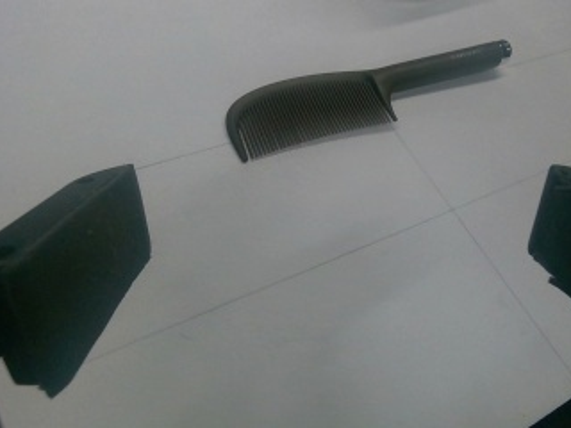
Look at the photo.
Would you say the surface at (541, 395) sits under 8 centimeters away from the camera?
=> no
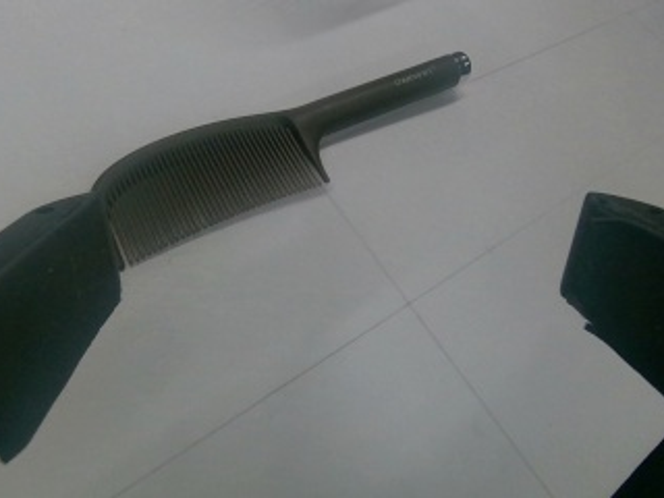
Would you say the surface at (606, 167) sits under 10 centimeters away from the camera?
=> no
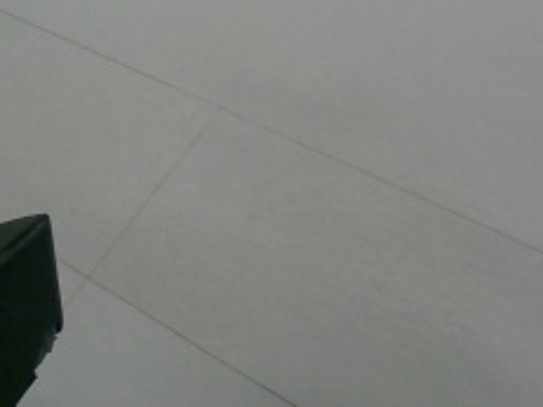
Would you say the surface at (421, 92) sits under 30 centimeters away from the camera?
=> yes
